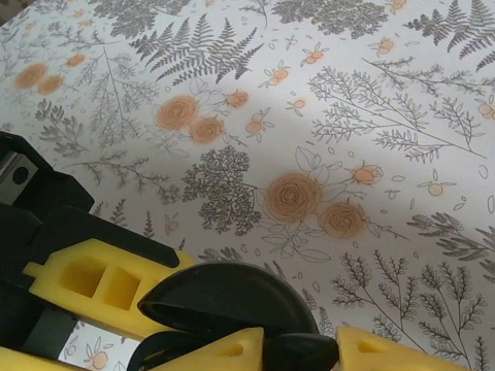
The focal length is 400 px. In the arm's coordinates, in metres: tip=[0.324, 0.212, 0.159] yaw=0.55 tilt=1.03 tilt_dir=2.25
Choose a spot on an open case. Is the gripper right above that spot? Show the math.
Open case: at (225, 293)
Where the gripper would land: (299, 348)
Gap right in the image ≈ -0.017 m
Gap up in the image ≈ 0.013 m
Image right, in the arm's axes = (cos(yaw), sin(yaw)) = (cos(0.55), sin(0.55)) = (0.853, 0.523)
Image up, in the arm's axes = (-sin(yaw), cos(yaw)) = (-0.523, 0.853)
Move = gap right × image right + gap up × image up = -0.017 × (0.853, 0.523) + 0.013 × (-0.523, 0.853) = (-0.021, 0.002) m
New position = tip + move = (0.324, 0.212) + (-0.021, 0.002) = (0.303, 0.214) m
Distance to move = √((-0.021)² + 0.002²) = 0.021 m
Lined up (within 0.02 m)? 0.021 ≥ 0.02, so no
